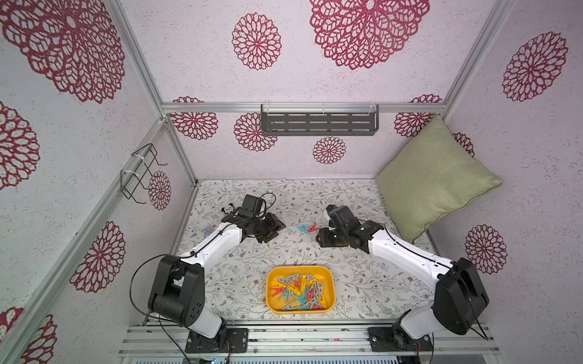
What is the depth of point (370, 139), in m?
1.111
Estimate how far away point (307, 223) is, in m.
1.083
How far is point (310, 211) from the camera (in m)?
1.114
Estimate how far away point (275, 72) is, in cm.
86.0
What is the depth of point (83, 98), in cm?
60.5
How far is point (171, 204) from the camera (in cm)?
106.2
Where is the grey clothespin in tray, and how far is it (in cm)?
(289, 308), 81.2 cm
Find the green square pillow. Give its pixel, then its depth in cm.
(432, 179), 87.0 cm
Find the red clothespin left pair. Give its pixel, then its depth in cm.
(278, 290), 84.7 cm
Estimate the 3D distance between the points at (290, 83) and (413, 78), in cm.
48.1
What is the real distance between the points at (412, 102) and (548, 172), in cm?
52.8
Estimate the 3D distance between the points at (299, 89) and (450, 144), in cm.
64.0
